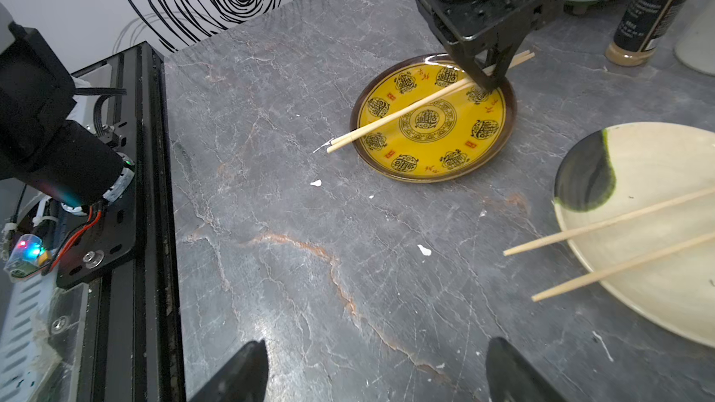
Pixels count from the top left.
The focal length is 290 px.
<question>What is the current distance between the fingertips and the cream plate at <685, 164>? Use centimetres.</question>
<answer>Approx. 26.4 cm.</answer>
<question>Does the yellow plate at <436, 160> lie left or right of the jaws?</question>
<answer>Right.</answer>
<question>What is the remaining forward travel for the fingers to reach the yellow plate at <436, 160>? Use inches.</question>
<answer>Approx. 7.0 in.</answer>
